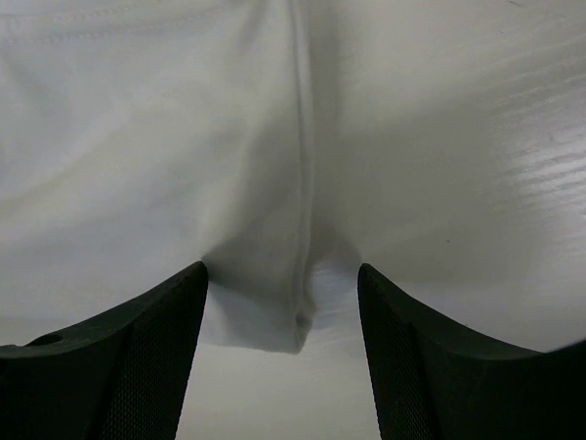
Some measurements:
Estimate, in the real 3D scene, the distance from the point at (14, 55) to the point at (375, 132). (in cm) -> 13.4
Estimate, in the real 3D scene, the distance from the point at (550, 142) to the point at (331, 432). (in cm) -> 15.8
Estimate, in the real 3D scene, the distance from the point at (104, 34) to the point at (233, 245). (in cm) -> 8.7
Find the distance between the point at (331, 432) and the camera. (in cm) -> 18.7
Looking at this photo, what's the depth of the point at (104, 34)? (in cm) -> 13.2
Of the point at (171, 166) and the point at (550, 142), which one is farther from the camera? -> point at (171, 166)
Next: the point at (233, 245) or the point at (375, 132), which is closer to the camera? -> point at (375, 132)
